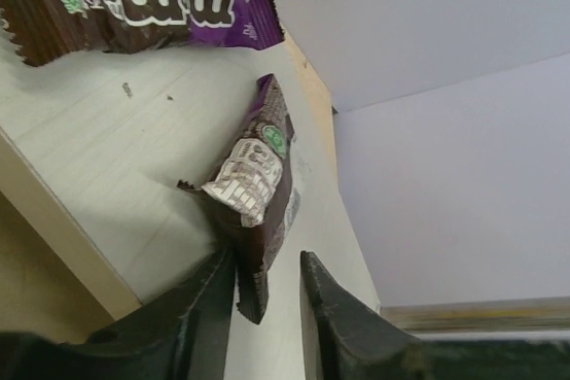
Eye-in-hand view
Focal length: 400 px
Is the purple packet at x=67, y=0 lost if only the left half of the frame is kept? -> No
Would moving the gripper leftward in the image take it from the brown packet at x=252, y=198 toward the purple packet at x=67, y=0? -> Yes
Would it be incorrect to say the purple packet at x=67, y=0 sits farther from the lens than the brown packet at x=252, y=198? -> Yes
